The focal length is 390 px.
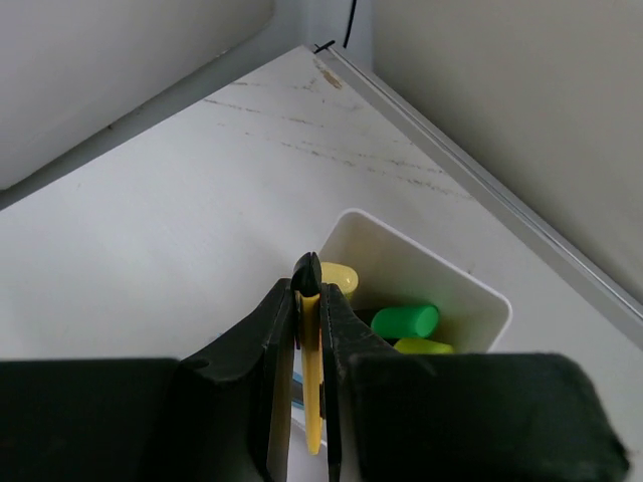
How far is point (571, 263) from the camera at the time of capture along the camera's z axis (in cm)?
35.7

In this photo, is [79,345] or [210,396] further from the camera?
[79,345]

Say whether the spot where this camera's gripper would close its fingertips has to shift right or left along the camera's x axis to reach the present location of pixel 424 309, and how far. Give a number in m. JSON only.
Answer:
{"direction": "right", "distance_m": 0.062}

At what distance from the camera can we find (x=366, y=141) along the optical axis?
0.382 metres

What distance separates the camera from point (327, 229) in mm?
340

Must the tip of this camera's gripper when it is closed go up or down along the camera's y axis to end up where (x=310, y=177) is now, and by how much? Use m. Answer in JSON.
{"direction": "up", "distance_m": 0.080}

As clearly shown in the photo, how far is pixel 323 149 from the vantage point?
1.227 feet

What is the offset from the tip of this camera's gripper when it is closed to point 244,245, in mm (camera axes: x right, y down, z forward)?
(-61, -17, 179)

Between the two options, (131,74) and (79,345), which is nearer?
(79,345)

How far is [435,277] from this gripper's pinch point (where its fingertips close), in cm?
8.5

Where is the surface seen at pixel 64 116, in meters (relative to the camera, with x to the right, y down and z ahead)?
(-0.247, -0.123, 0.370)

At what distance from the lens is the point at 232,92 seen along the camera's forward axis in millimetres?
391

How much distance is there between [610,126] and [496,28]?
117mm

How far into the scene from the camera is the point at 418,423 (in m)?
0.031

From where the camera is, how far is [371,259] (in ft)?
0.733

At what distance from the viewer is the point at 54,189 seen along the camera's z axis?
1.093ft

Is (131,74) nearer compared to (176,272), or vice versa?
(176,272)

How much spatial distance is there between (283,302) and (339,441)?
0.194 ft

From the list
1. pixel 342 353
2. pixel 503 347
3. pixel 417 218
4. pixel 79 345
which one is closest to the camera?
pixel 342 353

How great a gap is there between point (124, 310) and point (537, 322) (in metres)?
0.331

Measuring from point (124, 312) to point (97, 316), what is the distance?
19 millimetres

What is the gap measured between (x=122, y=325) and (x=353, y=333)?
0.260 meters

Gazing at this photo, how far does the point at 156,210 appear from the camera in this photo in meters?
0.334

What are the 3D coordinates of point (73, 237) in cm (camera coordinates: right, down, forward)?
(-20.4, -0.7, 31.8)

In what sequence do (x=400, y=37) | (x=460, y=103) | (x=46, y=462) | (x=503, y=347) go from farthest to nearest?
(x=400, y=37)
(x=460, y=103)
(x=503, y=347)
(x=46, y=462)

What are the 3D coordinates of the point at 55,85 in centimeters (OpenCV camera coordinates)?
(-23.8, -14.3, 34.5)

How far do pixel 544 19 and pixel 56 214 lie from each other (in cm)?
40.8
